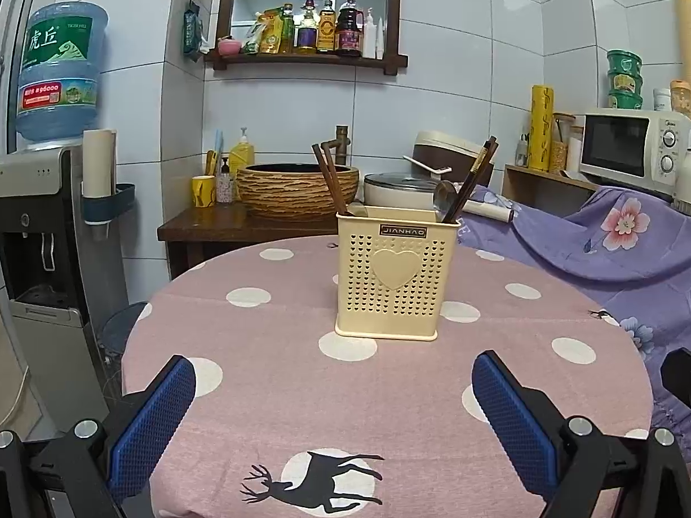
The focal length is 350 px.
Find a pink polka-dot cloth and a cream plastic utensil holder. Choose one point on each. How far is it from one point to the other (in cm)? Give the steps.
Pink polka-dot cloth: pixel (327, 463), depth ≈ 24.7 cm
Cream plastic utensil holder: pixel (396, 255), depth ≈ 39.6 cm
Gap across the image ≈ 18.7 cm
Depth gap = 39.6 - 24.7 = 14.9 cm
Total distance = √(gap across the image² + depth gap²) = √(18.7² + 14.9²) = 23.9 cm
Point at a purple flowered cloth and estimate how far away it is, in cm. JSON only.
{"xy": [624, 255], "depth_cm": 66.7}
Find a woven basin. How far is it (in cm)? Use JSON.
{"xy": [274, 191], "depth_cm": 93.5}
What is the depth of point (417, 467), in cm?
24.1
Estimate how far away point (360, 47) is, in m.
1.108
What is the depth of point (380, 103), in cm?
127.7
